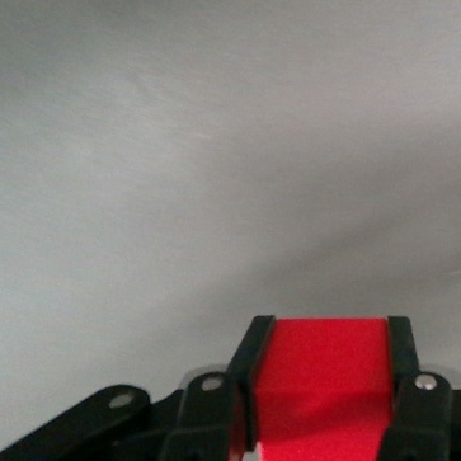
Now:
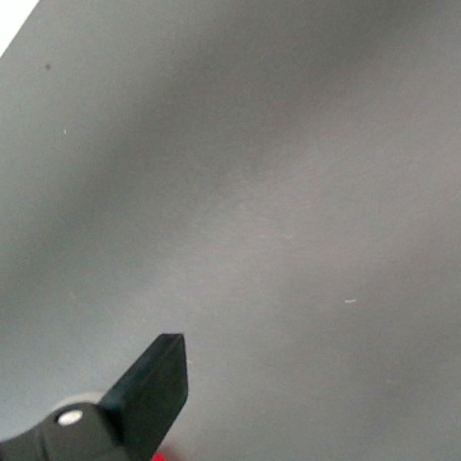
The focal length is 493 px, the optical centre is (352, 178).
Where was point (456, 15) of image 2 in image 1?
[84, 96]
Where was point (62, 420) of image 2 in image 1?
on the gripper
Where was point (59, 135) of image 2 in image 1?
out of view
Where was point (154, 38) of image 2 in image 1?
out of view
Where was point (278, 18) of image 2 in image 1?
out of view
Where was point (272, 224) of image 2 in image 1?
out of view
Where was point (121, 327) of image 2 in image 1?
out of view
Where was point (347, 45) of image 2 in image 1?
out of view
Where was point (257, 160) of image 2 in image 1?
out of view
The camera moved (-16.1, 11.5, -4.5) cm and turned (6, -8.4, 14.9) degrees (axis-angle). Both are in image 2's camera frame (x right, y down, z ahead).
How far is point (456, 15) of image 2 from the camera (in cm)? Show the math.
Same point in image 1: (84, 96)
Lens distortion: small
Corrected for the turn = (84, 96) rotated by (-6, 8.4, -14.9) degrees = (167, 209)
Shift in x = 167 - 456 = -289 px
Pixels from centre = 167 - 352 = -185 px
Depth = (focal length * move right - pixels from centre * move ahead) / shift = (493 * (-16.1) - (-185) * (-4.5)) / (-289) = (-7937.3 - 832.5) / (-289) = -8769.8 / (-289) = 30.3 cm
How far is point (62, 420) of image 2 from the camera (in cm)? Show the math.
Same point in image 1: it moves with the camera, so can't triangulate
Estimated depth: about 10.3 cm
